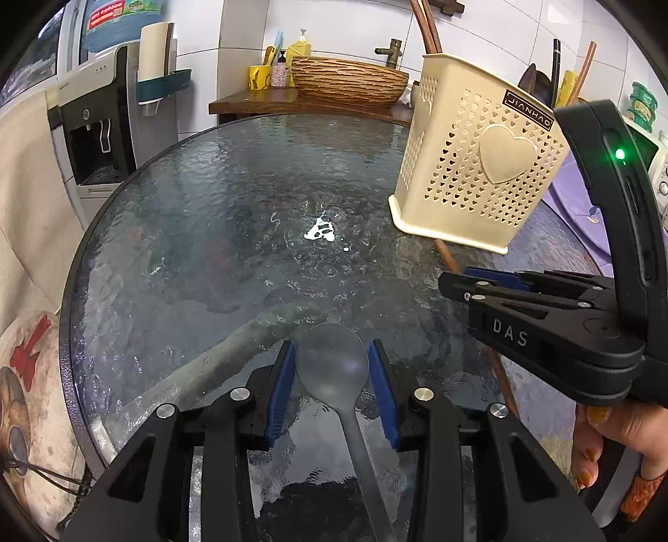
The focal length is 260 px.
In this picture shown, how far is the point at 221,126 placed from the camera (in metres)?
0.375

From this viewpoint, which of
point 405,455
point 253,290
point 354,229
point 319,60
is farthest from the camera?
point 319,60

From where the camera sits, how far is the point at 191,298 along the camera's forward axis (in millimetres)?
144

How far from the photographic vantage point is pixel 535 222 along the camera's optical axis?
317 mm

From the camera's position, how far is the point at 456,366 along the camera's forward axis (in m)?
0.139

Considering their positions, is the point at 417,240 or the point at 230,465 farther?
the point at 417,240

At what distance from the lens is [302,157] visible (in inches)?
11.81

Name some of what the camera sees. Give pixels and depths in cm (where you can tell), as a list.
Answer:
- water dispenser (105, 137)
- woven basket (347, 76): 52.9 cm
- glass table (209, 216)
- brown chopstick (447, 256): 20.7 cm
- cream perforated utensil caddy (480, 166): 16.0 cm
- grey spoon (332, 367): 12.3 cm

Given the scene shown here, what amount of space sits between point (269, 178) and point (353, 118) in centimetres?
38.5

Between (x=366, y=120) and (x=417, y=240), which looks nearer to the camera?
(x=417, y=240)

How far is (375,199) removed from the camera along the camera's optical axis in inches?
9.93

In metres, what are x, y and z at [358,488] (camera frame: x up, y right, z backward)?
(-0.096, 0.012, -0.089)

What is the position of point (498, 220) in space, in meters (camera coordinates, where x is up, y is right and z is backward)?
(0.056, 0.152, -0.196)

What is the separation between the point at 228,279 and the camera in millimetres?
159

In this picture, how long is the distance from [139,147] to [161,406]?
77.7cm

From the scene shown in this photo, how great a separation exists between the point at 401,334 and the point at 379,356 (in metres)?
0.049

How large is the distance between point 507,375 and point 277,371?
0.150 m

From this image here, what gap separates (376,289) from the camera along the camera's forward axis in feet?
0.563
